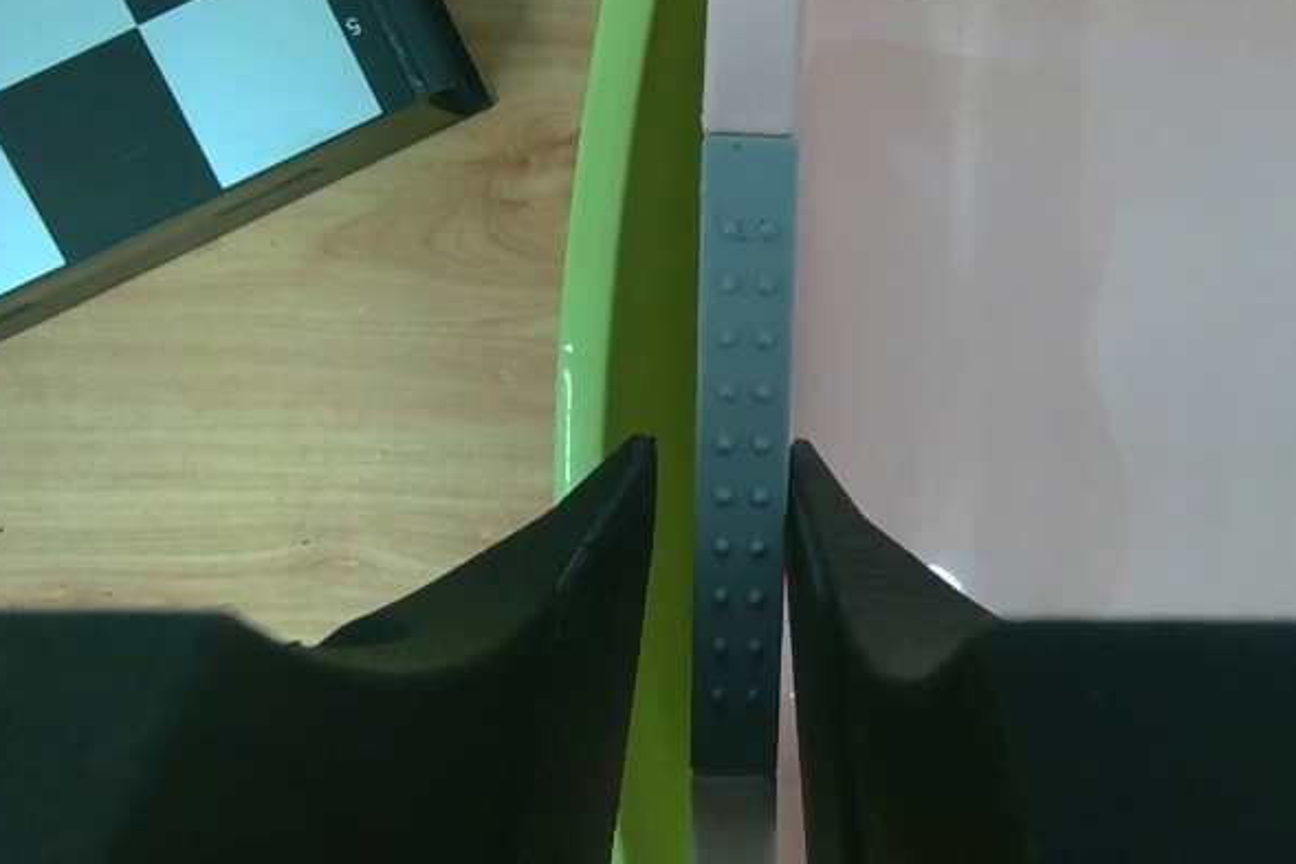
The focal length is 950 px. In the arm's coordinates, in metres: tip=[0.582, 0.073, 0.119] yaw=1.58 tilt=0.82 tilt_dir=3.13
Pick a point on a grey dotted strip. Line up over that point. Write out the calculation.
Grey dotted strip: pixel (747, 179)
Going straight down, the gripper lands at: (717, 457)
Error right in the image ≈ 0.003 m
Error up in the image ≈ 0.039 m
Image right, in the arm's axes = (cos(yaw), sin(yaw)) = (cos(1.58), sin(1.58)) = (-0.009, 1.000)
Image up, in the arm's axes = (-sin(yaw), cos(yaw)) = (-1.000, -0.009)
Move = error right · image right + error up · image up = 0.003 · (-0.009, 1.000) + 0.039 · (-1.000, -0.009) = (-0.039, 0.003) m
New position = tip + move = (0.582, 0.073) + (-0.039, 0.003) = (0.543, 0.076) m
Length of the move = √((-0.039)² + 0.003²) = 0.039 m
Already lined up (within 0.02 m)? 0.039 ≥ 0.02, so no
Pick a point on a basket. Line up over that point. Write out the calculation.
Basket: pixel (1246, 251)
Going straight down, the gripper lands at: (717, 457)
Error right in the image ≈ 0.111 m
Error up in the image ≈ 0.035 m
Image right, in the arm's axes = (cos(yaw), sin(yaw)) = (cos(1.58), sin(1.58)) = (-0.009, 1.000)
Image up, in the arm's axes = (-sin(yaw), cos(yaw)) = (-1.000, -0.009)
Move = error right · image right + error up · image up = 0.111 · (-0.009, 1.000) + 0.035 · (-1.000, -0.009) = (-0.036, 0.111) m
New position = tip + move = (0.582, 0.073) + (-0.036, 0.111) = (0.546, 0.184) m
Length of the move = √((-0.036)² + 0.111²) = 0.117 m
Already lined up (within 0.02 m)? 0.117 ≥ 0.02, so no
